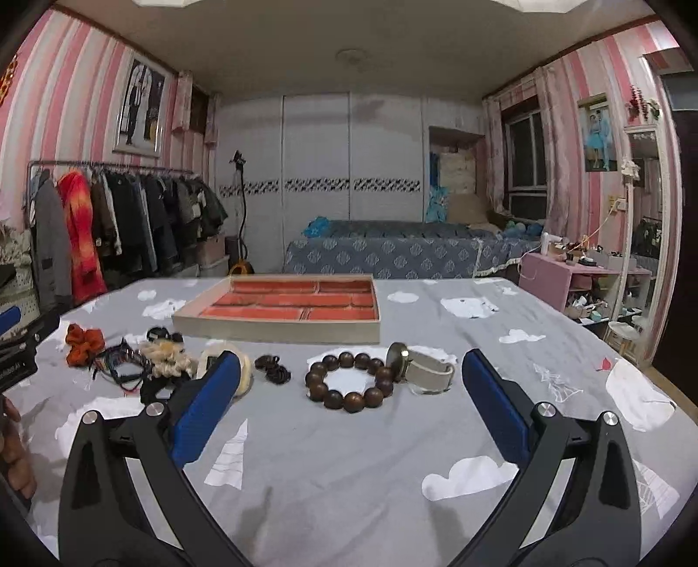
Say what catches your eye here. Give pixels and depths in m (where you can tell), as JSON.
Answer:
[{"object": "tray", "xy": [278, 325], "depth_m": 0.355}, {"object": "watch", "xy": [421, 367], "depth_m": 0.250}, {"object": "wooden bead bracelet", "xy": [349, 381]}, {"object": "desk", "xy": [349, 471], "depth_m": 0.160}]

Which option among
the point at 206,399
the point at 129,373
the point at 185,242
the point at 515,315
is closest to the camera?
the point at 206,399

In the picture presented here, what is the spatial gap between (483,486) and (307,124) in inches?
152.42

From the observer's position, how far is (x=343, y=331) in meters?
0.354

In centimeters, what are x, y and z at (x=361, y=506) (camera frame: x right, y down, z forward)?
(0.8, 15.0, 12.9)

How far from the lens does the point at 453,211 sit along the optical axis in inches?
138.26

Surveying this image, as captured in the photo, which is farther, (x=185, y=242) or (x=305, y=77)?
(x=305, y=77)

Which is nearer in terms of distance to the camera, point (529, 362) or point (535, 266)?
point (529, 362)

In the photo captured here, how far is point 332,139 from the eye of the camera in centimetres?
329.4

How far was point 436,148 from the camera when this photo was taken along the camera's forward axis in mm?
3486

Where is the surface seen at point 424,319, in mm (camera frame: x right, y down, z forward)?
(124, 68, 424)

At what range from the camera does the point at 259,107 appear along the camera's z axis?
10.206 feet

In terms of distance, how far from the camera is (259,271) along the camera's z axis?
3.698m

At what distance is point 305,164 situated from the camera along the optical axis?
338.6cm

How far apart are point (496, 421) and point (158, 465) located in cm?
9.9

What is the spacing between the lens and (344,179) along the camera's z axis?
3451mm

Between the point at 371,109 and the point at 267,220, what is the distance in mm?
2125

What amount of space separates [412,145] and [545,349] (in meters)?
3.623
